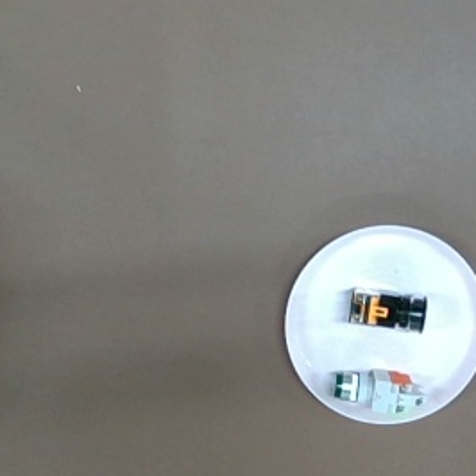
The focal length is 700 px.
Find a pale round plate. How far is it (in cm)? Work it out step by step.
Position in the image: (405, 260)
Opposite edges: (386, 226), (386, 423)
Size in pixels = 423 - 226 = 197 px
Physical size ≈ 18.1 cm
Distance = focal length × physical size / size in pixels = 700 × 18.1 / 197 = 64.3 cm
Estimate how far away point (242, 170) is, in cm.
64.1
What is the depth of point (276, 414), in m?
0.664
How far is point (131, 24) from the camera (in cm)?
63.0
